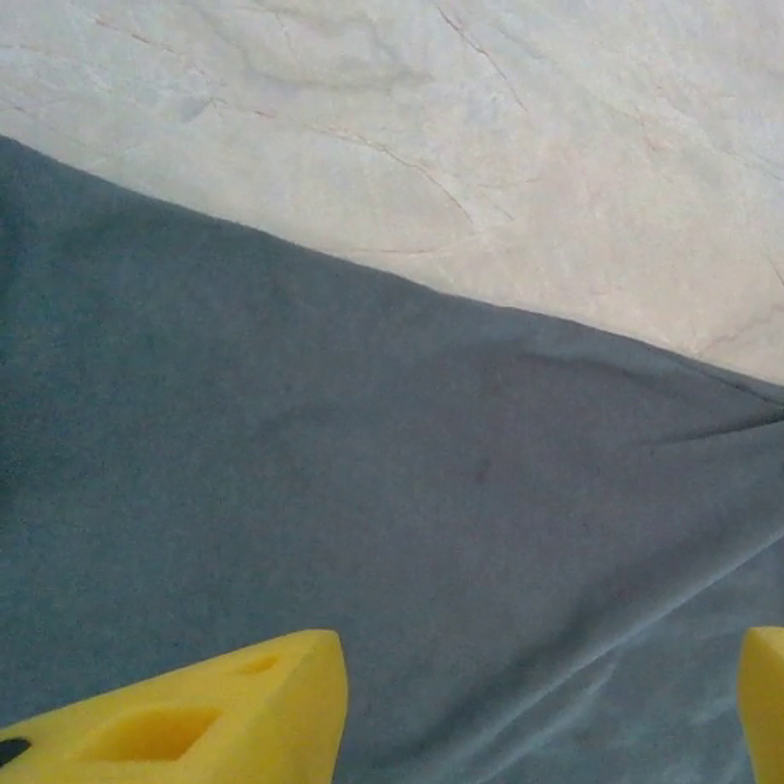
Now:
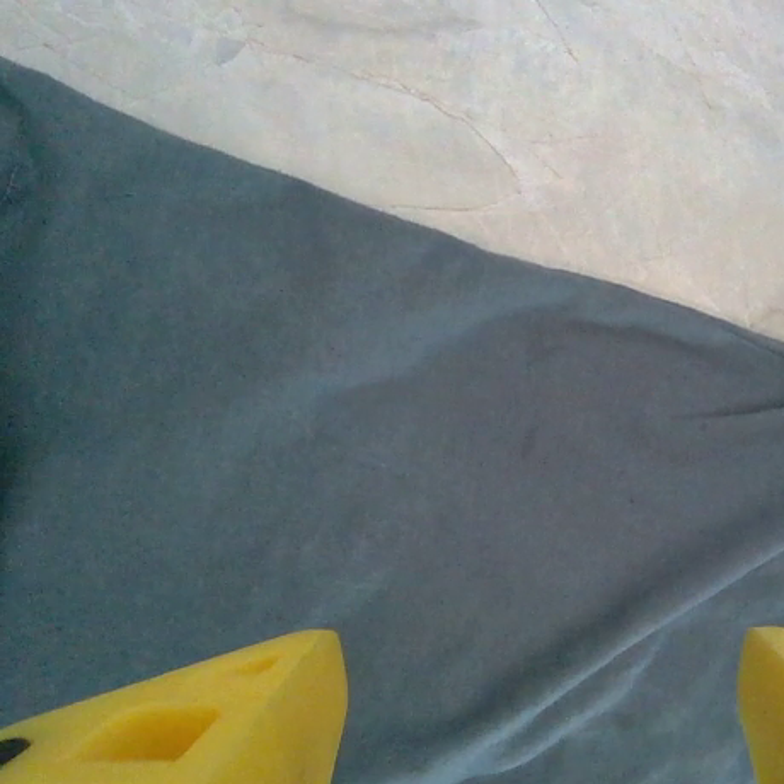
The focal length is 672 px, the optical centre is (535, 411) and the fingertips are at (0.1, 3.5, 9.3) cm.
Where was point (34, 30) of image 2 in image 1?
[7, 95]
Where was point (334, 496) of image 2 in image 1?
[297, 527]
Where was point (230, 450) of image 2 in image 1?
[195, 487]
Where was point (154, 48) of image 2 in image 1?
[121, 109]
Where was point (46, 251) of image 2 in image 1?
[16, 304]
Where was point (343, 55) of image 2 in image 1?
[303, 110]
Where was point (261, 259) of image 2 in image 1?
[221, 305]
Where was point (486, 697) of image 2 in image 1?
[448, 717]
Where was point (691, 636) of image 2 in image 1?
[646, 653]
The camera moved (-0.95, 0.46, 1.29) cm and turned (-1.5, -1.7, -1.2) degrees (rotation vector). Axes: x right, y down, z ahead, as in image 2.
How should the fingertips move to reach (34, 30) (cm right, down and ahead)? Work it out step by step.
Match in image 1: (7, 95)
Lens distortion: small
Corrected for the turn = (7, 95) rotated by (1.5, 1.7, 1.2) degrees = (39, 70)
Parallax in y = 70 - 30 = 40 px
Pixels from centre = 70 - 411 = -341 px
Depth = (focal length * move down - pixels from centre * move ahead) / parallax = (672 * 0.46 - (-341) * 1.29) / 40 = (309.12 - (-439.89)) / 40 = 749.01 / 40 = 18.7 cm
Right of the camera: about -14.1 cm
Down from the camera: about -10.7 cm
From the fingertips = (right, down, depth) - fingertips = (-14.1, -10.7, 18.7) - (0.1, 3.5, 9.3) = (-14.2, -14.2, 9.4) cm
Between the fingers? no
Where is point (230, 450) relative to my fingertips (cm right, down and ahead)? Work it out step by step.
Match in image 1: (195, 487)
Lens distortion: small
Corrected for the turn = (195, 487) rotated by (1.5, 1.7, 1.2) degrees = (219, 461)
Parallax in x = 219 - 230 = -11 px
Pixels from centre = 219 - 535 = -316 px
Depth = (focal length * move right - pixels from centre * move ahead) / parallax = (672 * (-0.95) - (-316) * 1.29) / (-11) = (-638.4 - (-407.64)) / (-11) = -230.76 / (-11) = 21.0 cm
Right of the camera = (x - centre x) * depth / focal length = (230 - 535) * 21.0 / 672 = -9.5 cm
Down from the camera = (y - centre y) * depth / focal length = (450 - 411) * 21.0 / 672 = 1.2 cm
From the fingertips = (right, down, depth) - fingertips = (-9.5, 1.2, 21.0) - (0.1, 3.5, 9.3) = (-9.6, -2.3, 11.7) cm
Between the fingers? no
